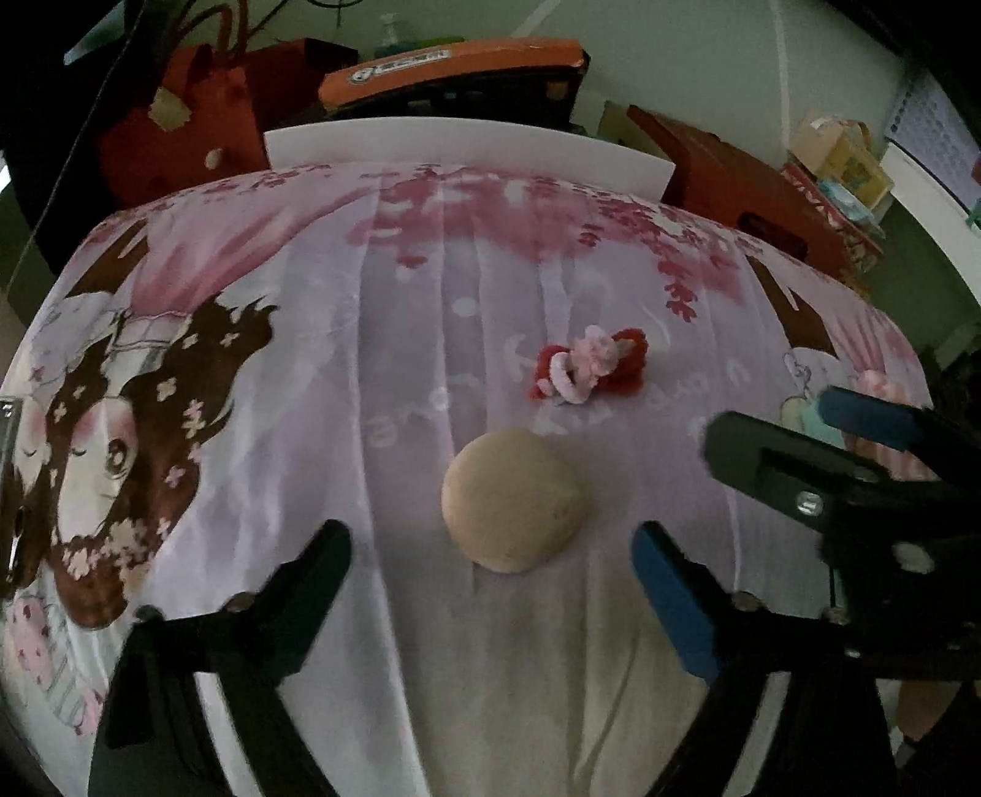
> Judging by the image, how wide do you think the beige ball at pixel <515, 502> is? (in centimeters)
4.6 cm.
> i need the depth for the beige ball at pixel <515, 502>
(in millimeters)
121 mm.
